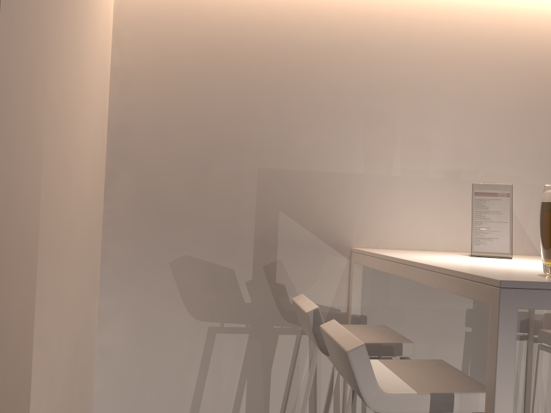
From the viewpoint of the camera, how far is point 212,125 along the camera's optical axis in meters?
2.87

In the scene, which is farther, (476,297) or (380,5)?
(380,5)

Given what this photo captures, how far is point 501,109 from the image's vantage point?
3046 mm

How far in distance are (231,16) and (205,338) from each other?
1.55m

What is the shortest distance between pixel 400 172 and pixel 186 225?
3.57ft

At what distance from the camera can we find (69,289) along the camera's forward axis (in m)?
2.18

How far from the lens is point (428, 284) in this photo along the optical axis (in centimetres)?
192

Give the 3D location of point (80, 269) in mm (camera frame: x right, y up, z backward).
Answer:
(-770, -249, -2349)

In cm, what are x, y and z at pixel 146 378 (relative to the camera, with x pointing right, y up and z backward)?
(-61, -82, -282)

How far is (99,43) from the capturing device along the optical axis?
252cm

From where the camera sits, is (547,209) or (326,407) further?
(326,407)

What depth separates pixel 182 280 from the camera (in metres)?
2.84

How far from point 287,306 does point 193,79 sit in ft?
3.89

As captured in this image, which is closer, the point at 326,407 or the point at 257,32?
the point at 326,407

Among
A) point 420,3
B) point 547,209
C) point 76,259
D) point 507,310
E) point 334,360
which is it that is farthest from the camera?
point 420,3

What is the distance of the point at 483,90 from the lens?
9.96ft

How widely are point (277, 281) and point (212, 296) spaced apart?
1.06 feet

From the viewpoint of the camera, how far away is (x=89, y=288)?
256 centimetres

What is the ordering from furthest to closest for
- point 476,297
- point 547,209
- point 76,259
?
point 76,259, point 547,209, point 476,297

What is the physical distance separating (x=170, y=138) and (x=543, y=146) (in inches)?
74.7

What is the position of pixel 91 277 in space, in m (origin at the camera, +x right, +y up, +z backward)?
(-0.80, -0.31, -2.60)

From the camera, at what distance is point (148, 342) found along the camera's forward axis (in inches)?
111

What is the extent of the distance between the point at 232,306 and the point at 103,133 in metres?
1.01
